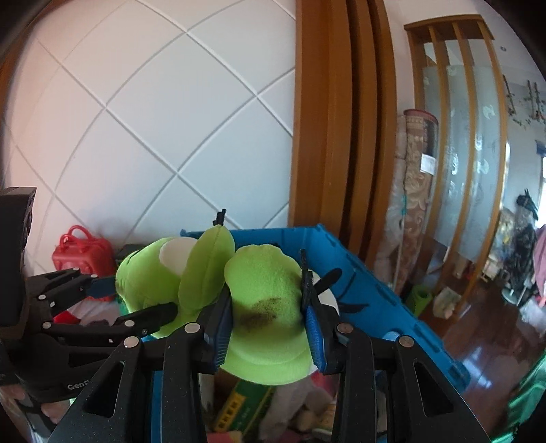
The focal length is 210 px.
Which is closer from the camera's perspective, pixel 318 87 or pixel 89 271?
pixel 89 271

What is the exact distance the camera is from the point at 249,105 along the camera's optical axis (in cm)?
67.0

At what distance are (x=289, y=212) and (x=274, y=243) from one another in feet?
0.87

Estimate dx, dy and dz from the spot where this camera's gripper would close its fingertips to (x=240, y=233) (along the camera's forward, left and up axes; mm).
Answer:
(436, 77, 33)

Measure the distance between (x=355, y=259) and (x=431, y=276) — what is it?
1.16m

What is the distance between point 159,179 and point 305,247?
556mm

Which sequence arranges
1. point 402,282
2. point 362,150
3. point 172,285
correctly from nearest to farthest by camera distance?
point 172,285 → point 362,150 → point 402,282

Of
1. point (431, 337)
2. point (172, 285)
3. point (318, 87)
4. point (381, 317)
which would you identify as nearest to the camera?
point (172, 285)

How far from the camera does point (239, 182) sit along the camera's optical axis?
773 millimetres

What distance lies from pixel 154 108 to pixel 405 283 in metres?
1.56

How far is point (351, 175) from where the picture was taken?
0.77m

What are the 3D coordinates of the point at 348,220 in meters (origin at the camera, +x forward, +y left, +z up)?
(0.843, -0.338, 0.049)

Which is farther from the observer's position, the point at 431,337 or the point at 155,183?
the point at 155,183

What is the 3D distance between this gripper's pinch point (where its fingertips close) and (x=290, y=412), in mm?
254

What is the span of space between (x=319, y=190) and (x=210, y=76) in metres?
0.60

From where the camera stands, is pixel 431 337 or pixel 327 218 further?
pixel 327 218

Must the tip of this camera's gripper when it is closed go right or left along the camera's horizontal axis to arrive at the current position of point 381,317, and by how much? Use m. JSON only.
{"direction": "right", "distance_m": 0.198}

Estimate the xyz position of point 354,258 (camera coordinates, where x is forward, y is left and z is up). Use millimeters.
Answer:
(416, -180, -56)

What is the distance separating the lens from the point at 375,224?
2.873 ft

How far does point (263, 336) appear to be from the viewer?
9.2cm

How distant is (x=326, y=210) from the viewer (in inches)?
31.06

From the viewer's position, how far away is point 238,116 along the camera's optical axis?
67.5 centimetres

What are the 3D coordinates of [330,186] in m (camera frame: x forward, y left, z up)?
(0.741, -0.229, 0.167)

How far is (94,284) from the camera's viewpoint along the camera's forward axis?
0.13m

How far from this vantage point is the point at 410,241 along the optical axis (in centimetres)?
93.3

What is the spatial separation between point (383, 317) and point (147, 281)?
1.166ft

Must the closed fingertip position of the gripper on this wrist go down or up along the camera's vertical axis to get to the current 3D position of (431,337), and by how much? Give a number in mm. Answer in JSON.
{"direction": "down", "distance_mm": 112}
